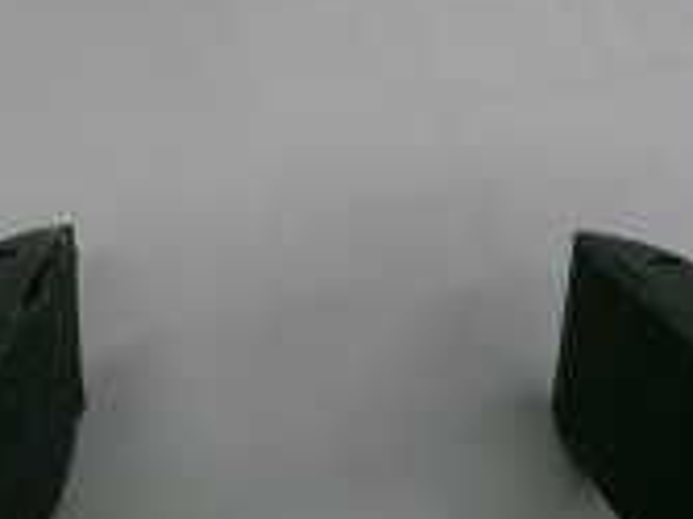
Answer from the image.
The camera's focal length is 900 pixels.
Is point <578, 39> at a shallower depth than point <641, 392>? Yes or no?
no
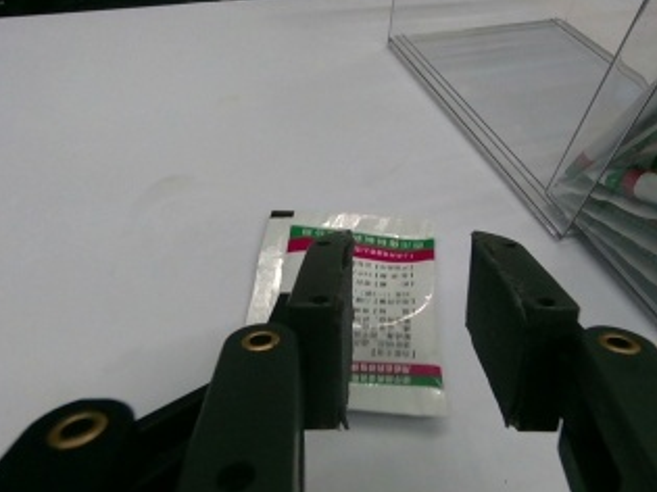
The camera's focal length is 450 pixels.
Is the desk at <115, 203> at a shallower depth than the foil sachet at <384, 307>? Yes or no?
no
